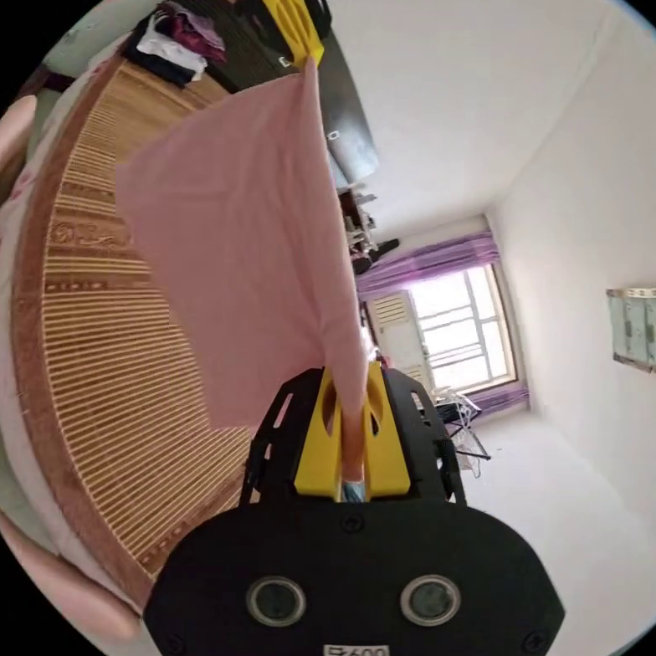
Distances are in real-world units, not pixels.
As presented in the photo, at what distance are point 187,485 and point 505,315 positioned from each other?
629.6 centimetres

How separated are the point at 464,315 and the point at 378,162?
4256mm

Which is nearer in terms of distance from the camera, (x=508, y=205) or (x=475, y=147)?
(x=475, y=147)

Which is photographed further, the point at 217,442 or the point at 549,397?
the point at 549,397

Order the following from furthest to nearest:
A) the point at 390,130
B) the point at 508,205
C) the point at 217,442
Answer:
the point at 508,205
the point at 390,130
the point at 217,442

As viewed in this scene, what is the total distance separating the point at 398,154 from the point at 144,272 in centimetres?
295.2

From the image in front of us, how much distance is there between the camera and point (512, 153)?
2130 mm

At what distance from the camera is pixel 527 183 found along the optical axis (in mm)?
2496

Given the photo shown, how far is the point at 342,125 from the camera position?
5.535ft

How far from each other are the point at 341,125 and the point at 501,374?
635.7cm

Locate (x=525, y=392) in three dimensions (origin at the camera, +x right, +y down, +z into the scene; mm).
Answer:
(5065, 1664, 4588)

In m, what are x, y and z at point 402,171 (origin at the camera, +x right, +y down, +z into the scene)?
(0.951, -2.113, 2.684)

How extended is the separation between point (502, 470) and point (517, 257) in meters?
4.43

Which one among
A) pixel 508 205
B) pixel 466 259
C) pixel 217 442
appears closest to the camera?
pixel 217 442

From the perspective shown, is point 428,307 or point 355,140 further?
point 428,307

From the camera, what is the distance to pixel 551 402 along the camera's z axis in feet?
11.32

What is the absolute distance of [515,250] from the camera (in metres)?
3.71

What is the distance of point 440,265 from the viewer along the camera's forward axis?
16.184 ft

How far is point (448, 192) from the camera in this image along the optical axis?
132.60 inches

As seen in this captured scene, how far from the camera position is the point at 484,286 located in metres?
4.89

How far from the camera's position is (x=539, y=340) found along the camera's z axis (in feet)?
12.06

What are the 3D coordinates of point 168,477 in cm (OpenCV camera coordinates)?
(-37.2, 33.1, 40.4)

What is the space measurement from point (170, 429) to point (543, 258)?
4898mm
